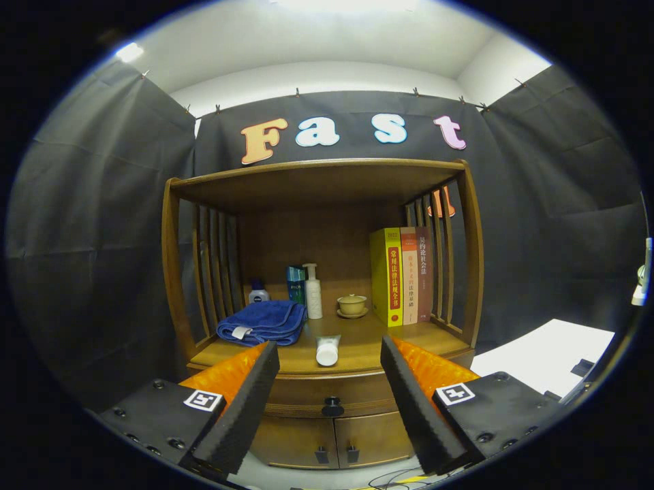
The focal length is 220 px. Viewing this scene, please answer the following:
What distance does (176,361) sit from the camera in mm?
693

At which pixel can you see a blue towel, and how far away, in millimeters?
[262,321], 444 millimeters

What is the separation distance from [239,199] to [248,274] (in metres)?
0.297

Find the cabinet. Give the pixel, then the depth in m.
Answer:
(321, 272), 0.682 m

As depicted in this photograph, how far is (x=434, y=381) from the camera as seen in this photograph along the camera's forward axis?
7.4 cm

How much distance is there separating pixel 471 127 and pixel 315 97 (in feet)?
3.188

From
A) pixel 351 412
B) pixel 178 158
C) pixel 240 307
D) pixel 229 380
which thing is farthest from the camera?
pixel 178 158

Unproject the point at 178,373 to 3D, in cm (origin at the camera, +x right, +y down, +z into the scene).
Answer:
(-67.8, 65.6, 66.7)

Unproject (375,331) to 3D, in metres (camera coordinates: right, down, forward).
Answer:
(0.116, 0.235, 0.482)

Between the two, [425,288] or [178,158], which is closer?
[425,288]

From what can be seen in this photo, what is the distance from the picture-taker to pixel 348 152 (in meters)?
0.995

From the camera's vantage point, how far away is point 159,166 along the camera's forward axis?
2.575ft

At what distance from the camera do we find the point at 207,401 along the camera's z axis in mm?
54

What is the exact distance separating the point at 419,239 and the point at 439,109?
1147 millimetres

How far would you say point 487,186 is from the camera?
964mm

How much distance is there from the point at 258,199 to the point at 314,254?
26.6 centimetres

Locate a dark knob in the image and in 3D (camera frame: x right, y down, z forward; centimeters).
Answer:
(332, 406), at (0.9, 31.2, 27.9)

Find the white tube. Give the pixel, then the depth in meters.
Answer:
[328,350], 0.336 meters

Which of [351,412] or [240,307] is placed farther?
[240,307]

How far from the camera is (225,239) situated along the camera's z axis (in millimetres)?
589

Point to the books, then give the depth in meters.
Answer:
(401, 275), 0.512 meters

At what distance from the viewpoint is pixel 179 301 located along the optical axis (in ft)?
1.104

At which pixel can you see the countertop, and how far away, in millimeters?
[362, 350], 385 millimeters
